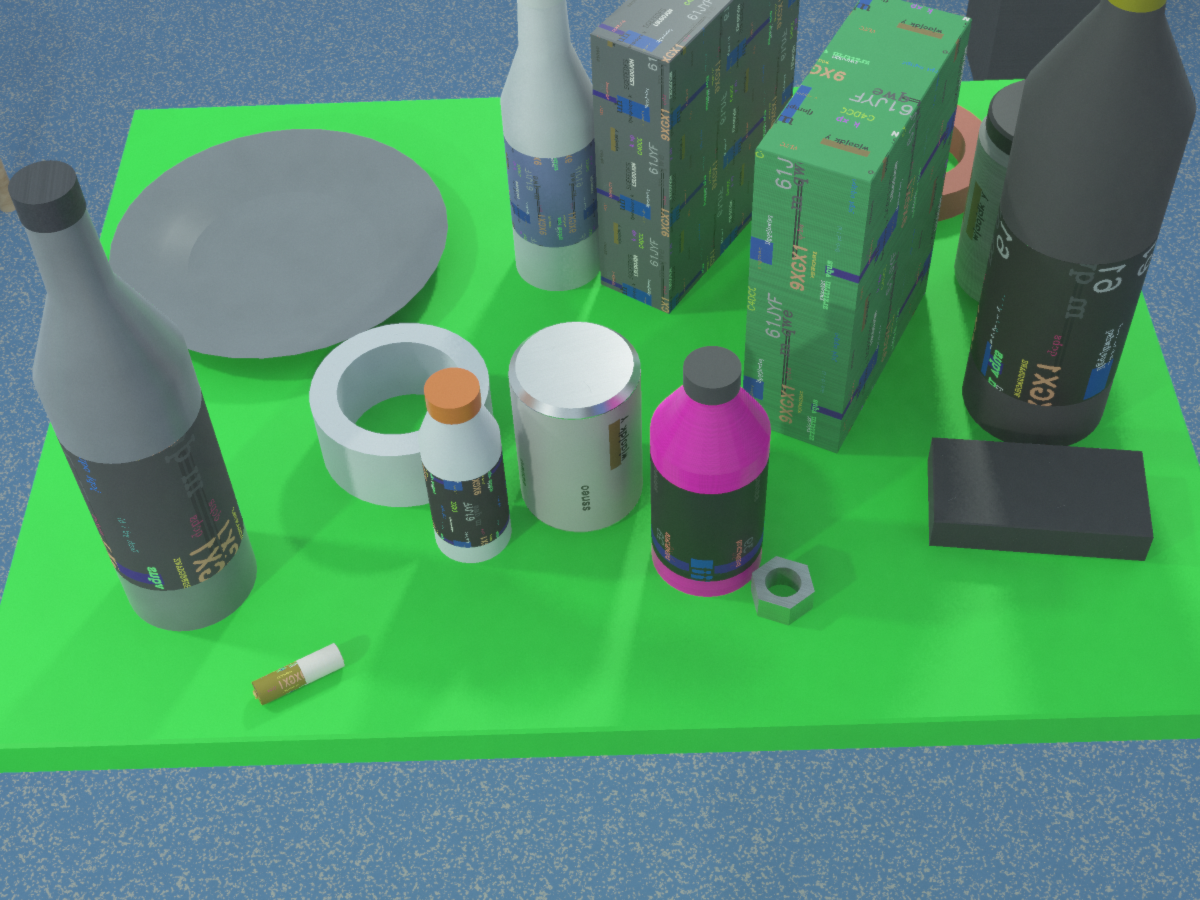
What is the distance between the camera and the battery @ (297, 674)?
[1] 385 cm [2] 89 cm [3] 43 cm [4] 185 cm
=> 2
distance camera the box @ (849, 214)
[1] 167 cm [2] 86 cm
=> 2
Need depth of point (142, 454) from the camera.
[1] 38 cm [2] 81 cm
=> 2
How far would I have to move to get from the box @ (849, 214) to the battery @ (297, 674) in a straight line?
[1] 55 cm [2] 79 cm [3] 39 cm
=> 3
Where along the depth axis is the can @ (578, 425), counting from the camera?
[1] 89 cm [2] 187 cm [3] 42 cm
=> 1
